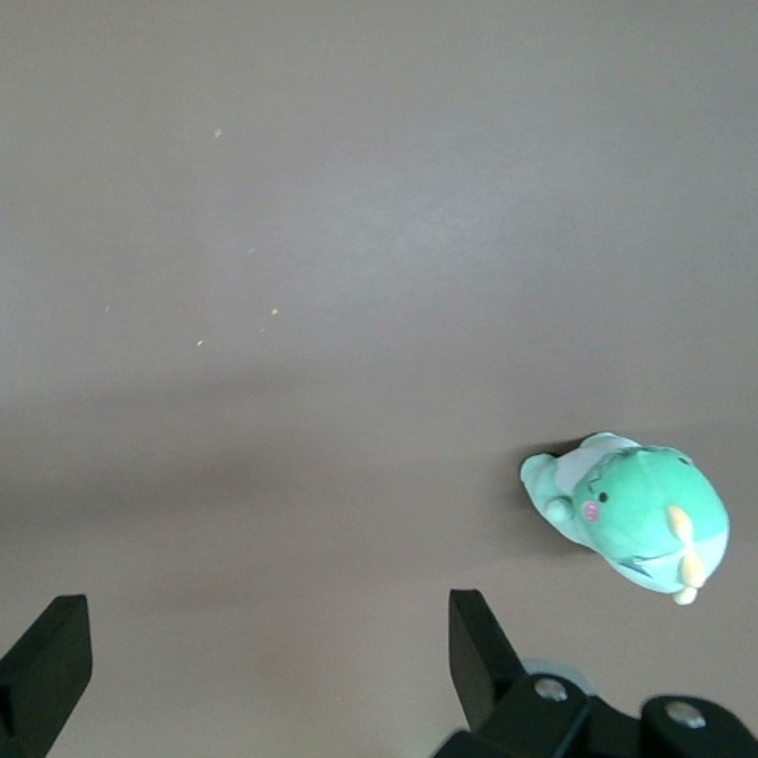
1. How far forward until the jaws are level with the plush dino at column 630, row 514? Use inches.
11.1
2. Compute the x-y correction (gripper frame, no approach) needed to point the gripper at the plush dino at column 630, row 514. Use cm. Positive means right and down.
(25.4, 7.3)
